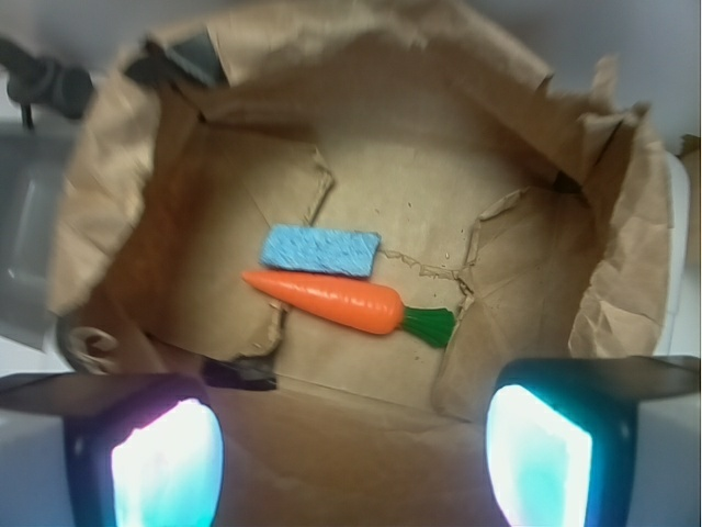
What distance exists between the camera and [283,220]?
0.238m

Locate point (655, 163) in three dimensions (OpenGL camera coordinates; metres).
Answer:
(0.104, 0.034, -0.107)

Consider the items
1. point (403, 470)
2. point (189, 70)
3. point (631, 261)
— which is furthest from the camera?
point (403, 470)

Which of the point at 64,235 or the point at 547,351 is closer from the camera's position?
the point at 64,235

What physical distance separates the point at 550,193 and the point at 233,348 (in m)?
0.220

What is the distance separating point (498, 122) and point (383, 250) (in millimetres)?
103

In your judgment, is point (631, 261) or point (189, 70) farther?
point (189, 70)

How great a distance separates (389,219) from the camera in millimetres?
236

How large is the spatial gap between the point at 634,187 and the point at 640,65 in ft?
0.349

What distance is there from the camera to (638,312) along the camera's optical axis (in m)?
0.118

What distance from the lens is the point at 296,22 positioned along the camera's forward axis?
0.146m

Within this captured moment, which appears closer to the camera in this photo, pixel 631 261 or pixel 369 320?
pixel 631 261

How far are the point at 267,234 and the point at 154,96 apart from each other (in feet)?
0.378

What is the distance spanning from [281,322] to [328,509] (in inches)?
4.34

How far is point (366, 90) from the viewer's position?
21.4cm

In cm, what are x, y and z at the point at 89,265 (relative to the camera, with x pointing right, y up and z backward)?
(-9.0, 0.1, -12.9)

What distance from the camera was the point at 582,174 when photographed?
158mm

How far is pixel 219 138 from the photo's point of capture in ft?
0.807

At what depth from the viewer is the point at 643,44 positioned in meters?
0.151

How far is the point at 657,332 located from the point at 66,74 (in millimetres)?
384

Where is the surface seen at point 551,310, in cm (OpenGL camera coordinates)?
(13.3, -2.5, -21.6)

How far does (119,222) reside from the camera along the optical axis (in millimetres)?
143

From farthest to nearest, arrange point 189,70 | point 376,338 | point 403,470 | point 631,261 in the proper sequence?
point 376,338 > point 403,470 > point 189,70 > point 631,261
